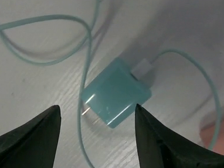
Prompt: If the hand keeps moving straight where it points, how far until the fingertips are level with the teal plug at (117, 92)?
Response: 2.9 cm

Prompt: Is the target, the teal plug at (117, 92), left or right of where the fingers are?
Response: right

